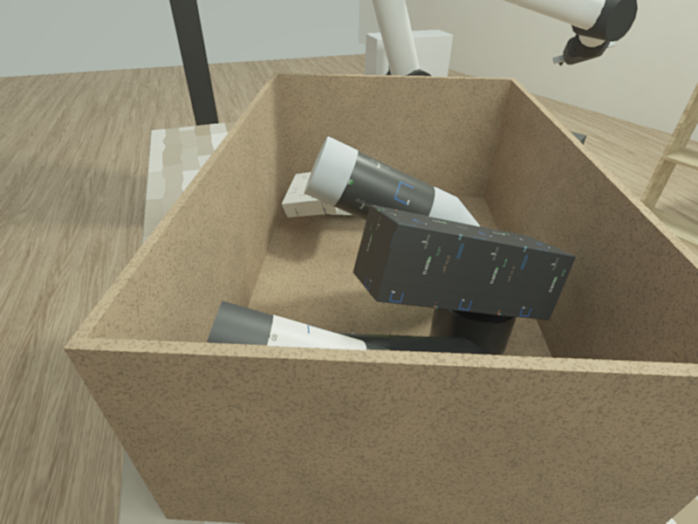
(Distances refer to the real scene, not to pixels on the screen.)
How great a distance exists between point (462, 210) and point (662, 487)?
34.2cm

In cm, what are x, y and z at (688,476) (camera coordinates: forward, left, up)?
(27.7, -22.5, -14.2)

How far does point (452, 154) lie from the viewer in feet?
2.515

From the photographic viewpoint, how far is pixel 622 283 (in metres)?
0.372

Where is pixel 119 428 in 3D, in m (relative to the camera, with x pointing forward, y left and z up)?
(0.275, 0.150, -0.109)

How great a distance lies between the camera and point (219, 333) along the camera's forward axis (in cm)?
28.8

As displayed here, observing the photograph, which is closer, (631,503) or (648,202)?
(631,503)

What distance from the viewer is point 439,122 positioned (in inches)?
28.87

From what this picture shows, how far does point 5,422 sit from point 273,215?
1031 millimetres

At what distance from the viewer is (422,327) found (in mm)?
541

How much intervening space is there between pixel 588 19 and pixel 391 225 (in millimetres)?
737

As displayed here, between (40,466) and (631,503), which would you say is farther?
(40,466)

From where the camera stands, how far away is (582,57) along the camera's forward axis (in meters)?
0.926

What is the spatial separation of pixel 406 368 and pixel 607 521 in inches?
9.55

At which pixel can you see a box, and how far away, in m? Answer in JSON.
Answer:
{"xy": [458, 265], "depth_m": 0.361}

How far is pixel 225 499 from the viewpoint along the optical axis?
33.3cm

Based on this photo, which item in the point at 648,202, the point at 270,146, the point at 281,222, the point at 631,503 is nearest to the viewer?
the point at 631,503

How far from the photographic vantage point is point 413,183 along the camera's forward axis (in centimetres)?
52.2
